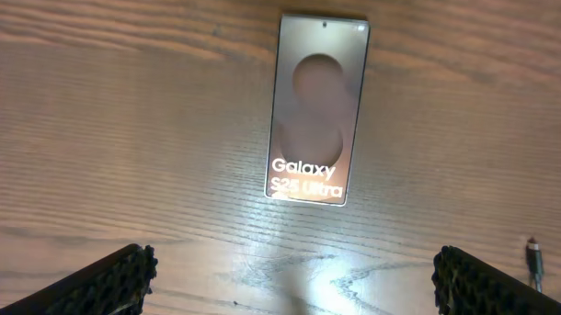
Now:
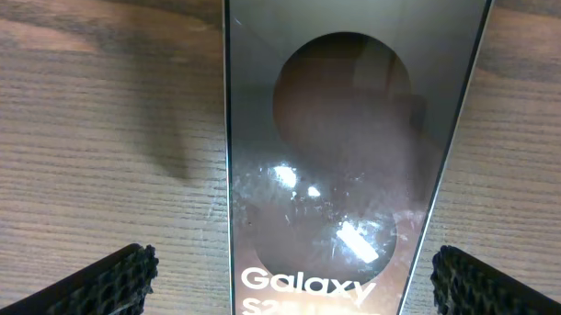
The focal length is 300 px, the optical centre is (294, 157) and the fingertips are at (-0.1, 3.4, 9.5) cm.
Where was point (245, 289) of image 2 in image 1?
[273, 172]
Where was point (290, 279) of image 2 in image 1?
[295, 165]
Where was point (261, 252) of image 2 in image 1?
[283, 149]
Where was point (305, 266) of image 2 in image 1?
[302, 157]
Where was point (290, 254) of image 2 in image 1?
[295, 150]
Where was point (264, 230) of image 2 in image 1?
[284, 138]
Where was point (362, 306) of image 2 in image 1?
[329, 181]
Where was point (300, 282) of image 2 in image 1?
[300, 167]
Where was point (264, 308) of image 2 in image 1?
[282, 183]
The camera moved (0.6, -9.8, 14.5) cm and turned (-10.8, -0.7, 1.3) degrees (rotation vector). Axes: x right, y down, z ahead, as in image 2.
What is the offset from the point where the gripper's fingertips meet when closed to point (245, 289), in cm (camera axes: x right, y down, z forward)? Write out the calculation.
Same point in image 1: (273, 172)
Lens distortion: small
Without the rotation = (273, 172) rotated by (10.8, 0.7, -1.3) degrees = (276, 116)
Disparity in y = 116 − 289 = -173 px
Pixels from centre = 116 − 157 = -41 px
Depth = (focal length × move down − pixels from centre × move ahead) / disparity = (300 × (-9.8) − (-41) × 14.5) / (-173) = (-2940 − (-594.5)) / (-173) = -2345.5 / (-173) = 13.6 cm
Right of the camera = (x − centre x) × depth / focal length = (245 − 294) × 13.6 / 300 = -2.2 cm
Down from the camera = (y − centre y) × depth / focal length = (289 − 157) × 13.6 / 300 = 6.0 cm
Offset = (right, down, depth) − fingertips = (-2.2, 6.0, 13.6) − (-0.1, 3.4, 9.5) = (-2.1, 2.6, 4.1) cm
Between the fingers? no
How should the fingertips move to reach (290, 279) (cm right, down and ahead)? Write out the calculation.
Same point in image 1: (295, 165)
Lens distortion: small
Without the rotation = (295, 165) rotated by (10.8, 0.7, -1.3) degrees = (298, 108)
Disparity in y = 108 − 279 = -171 px
Pixels from centre = 108 − 157 = -49 px
Depth = (focal length × move down − pixels from centre × move ahead) / disparity = (300 × (-9.8) − (-49) × 14.5) / (-171) = (-2940 − (-710.5)) / (-171) = -2229.5 / (-171) = 13.0 cm
Right of the camera = (x − centre x) × depth / focal length = (290 − 294) × 13.0 / 300 = -0.2 cm
Down from the camera = (y − centre y) × depth / focal length = (279 − 157) × 13.0 / 300 = 5.3 cm
Offset = (right, down, depth) − fingertips = (-0.2, 5.3, 13.0) − (-0.1, 3.4, 9.5) = (-0.1, 1.9, 3.5) cm
Between the fingers? no
